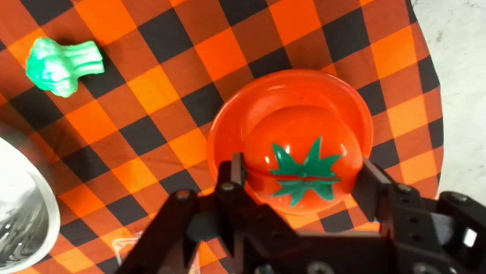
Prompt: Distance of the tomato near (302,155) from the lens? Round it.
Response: Approximately 14cm.

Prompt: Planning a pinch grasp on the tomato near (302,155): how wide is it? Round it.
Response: Approximately 6cm.

